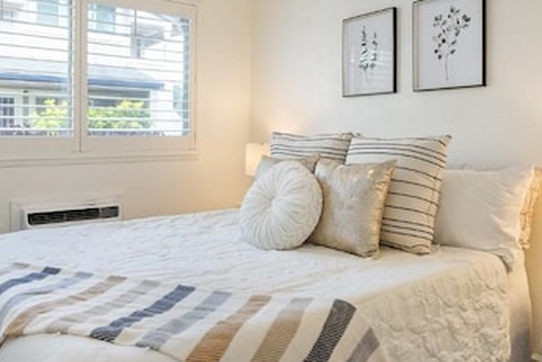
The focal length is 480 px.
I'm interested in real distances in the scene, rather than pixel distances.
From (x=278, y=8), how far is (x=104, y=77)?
1.52 meters

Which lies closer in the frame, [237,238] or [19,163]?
[237,238]

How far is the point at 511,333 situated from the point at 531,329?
1.09 feet

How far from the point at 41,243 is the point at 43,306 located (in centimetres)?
77

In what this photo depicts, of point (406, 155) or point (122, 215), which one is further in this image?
point (122, 215)

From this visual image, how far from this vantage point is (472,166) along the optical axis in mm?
2593

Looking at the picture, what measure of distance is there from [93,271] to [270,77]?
2.62 meters

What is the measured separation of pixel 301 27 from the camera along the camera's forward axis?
365 cm

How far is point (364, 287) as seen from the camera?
5.46 feet

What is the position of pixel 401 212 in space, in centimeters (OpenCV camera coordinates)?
(58, 13, 219)

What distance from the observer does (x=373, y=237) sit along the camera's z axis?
2.10 meters

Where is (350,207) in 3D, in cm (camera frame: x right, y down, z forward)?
(35, 11, 214)

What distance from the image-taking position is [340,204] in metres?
2.17

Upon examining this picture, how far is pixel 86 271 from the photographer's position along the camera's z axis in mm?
1739

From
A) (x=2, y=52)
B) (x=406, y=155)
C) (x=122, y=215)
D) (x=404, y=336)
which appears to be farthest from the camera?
(x=122, y=215)

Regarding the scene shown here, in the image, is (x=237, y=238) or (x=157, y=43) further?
(x=157, y=43)

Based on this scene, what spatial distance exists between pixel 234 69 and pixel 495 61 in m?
2.21

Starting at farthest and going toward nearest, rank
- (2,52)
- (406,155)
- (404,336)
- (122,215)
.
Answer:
1. (122,215)
2. (2,52)
3. (406,155)
4. (404,336)

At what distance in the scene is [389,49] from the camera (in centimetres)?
298

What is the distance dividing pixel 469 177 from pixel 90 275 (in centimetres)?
171

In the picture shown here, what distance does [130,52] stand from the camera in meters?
3.52

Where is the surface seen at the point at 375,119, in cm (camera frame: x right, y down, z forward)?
(68, -41, 315)

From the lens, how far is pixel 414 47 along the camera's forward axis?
284cm
